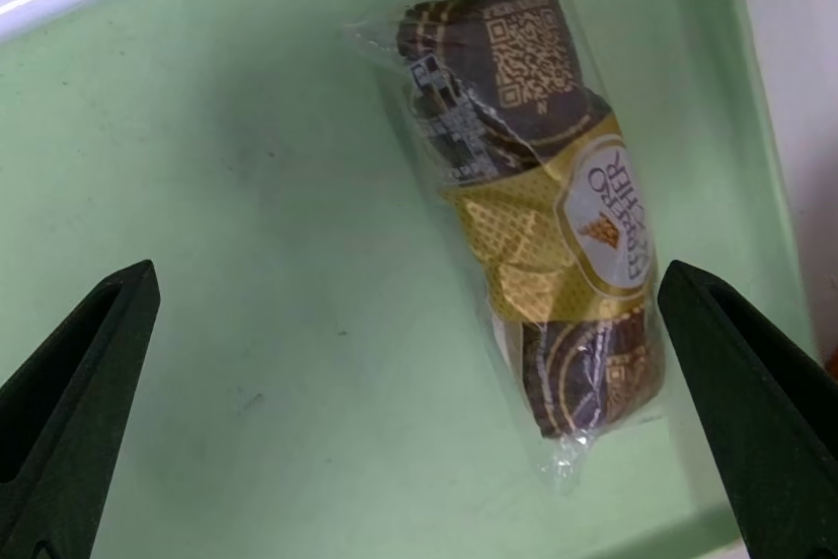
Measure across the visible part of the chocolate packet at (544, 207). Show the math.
Actual size: about 4.0 cm
Endpoints: (467, 242), (632, 168)
Size in pixels = sqrt((632 - 467)^2 + (242 - 168)^2) = 181 px
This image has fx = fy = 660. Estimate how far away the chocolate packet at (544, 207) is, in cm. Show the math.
Depth = focal length * actual size / size in pixels = 660 * 4.0 / 181 = 14.6 cm
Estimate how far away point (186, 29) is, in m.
0.157
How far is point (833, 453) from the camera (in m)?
0.082
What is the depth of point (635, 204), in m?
0.149
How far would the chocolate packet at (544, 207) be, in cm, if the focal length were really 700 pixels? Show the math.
Depth = focal length * actual size / size in pixels = 700 * 4.0 / 181 = 15.5 cm
